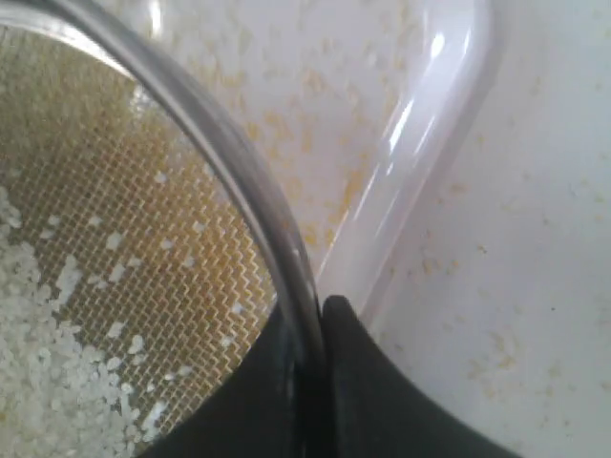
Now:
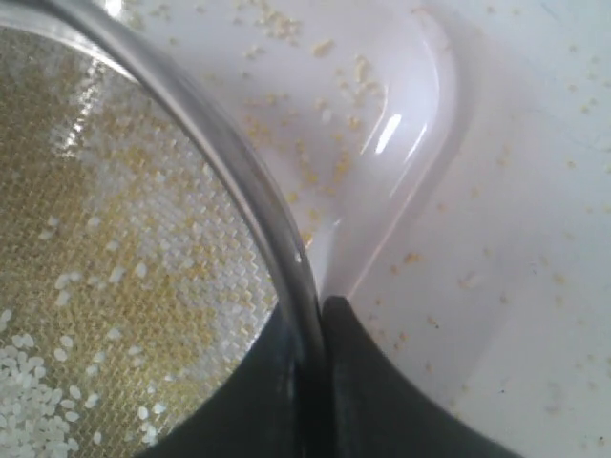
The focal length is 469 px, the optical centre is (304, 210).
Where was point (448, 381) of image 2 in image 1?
[500, 292]
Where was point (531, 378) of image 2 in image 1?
[578, 284]
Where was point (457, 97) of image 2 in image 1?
[489, 30]
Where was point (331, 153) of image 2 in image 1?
[380, 90]
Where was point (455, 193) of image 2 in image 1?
[494, 117]
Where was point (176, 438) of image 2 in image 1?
on the gripper
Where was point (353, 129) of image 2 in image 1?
[398, 67]
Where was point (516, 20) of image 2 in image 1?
out of view
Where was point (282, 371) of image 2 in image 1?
on the gripper
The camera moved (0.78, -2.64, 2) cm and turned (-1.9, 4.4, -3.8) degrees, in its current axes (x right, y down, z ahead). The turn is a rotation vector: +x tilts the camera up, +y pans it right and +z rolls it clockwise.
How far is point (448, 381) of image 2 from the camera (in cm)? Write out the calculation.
In image 1: (500, 292)
Lens distortion: small
With the camera's turn undone = (500, 292) rotated by (1.9, -4.4, 3.8) degrees = (453, 285)
Disparity in y = 285 - 381 = -96 px
Pixels from centre = 285 - 210 = 75 px
Depth = (focal length * move down - pixels from centre * move ahead) / disparity = (469 * (-2.64) - 75 * 2) / (-96) = (-1238.16 - 150) / (-96) = -1388.16 / (-96) = 14.5 cm
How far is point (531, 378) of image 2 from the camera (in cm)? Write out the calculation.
In image 1: (578, 284)
Lens distortion: small
With the camera's turn undone = (578, 284) rotated by (1.9, -4.4, 3.8) degrees = (526, 282)
Disparity in y = 282 - 378 = -96 px
Pixels from centre = 282 - 210 = 72 px
Depth = (focal length * move down - pixels from centre * move ahead) / disparity = (469 * (-2.64) - 72 * 2) / (-96) = (-1238.16 - 144) / (-96) = -1382.16 / (-96) = 14.4 cm
